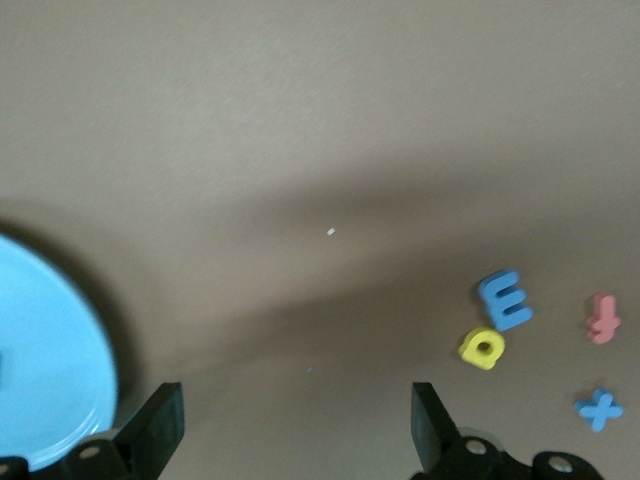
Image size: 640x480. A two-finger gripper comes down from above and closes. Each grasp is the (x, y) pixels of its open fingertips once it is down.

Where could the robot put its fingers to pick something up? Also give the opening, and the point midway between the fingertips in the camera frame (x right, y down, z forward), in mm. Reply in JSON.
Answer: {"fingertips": [[469, 372], [517, 260]], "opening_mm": 82, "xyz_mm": [111, 48, 252]}

